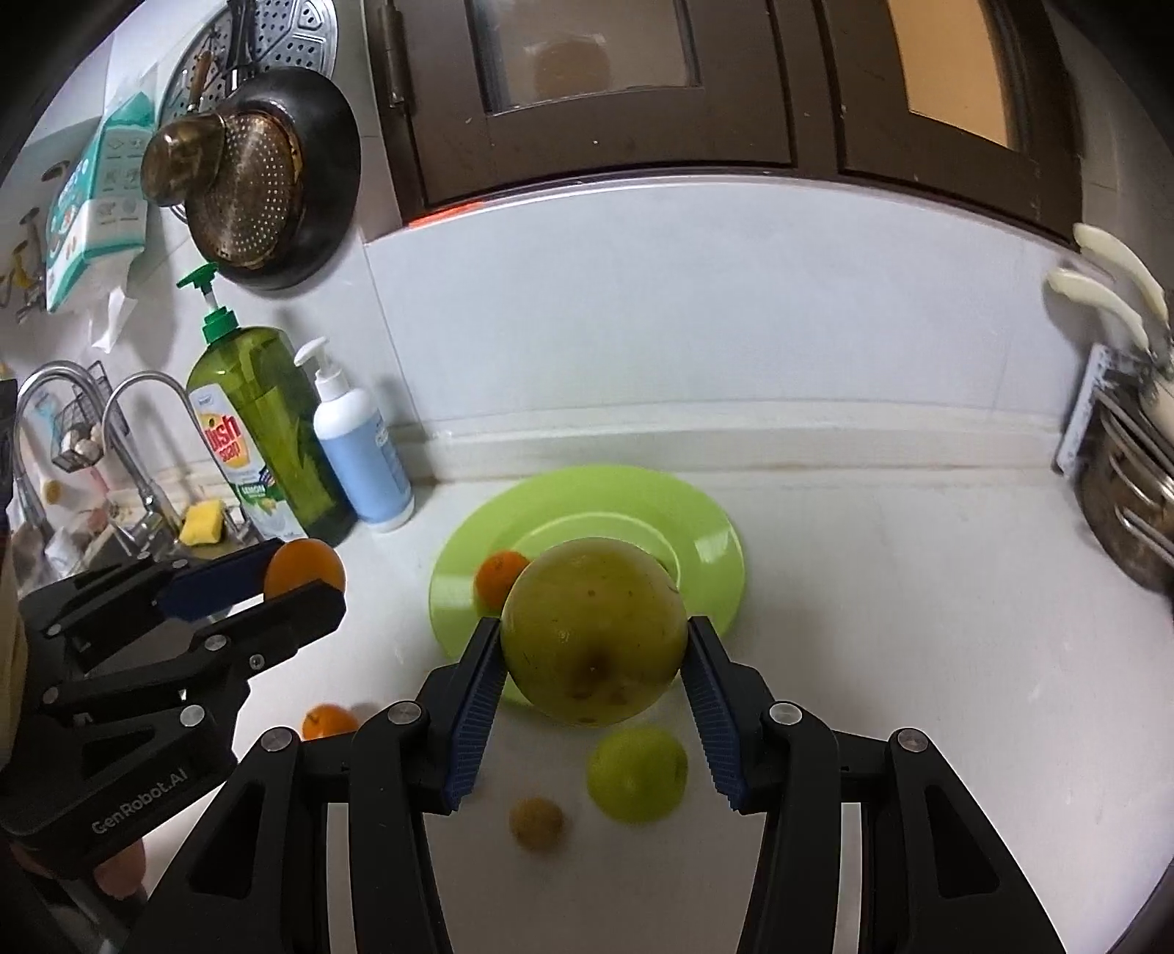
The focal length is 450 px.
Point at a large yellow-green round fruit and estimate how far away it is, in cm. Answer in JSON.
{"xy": [593, 621], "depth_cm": 9.4}
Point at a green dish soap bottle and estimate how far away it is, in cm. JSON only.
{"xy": [254, 405], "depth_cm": 28.7}
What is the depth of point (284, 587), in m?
0.125
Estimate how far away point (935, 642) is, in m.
0.227
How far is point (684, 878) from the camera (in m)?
0.159
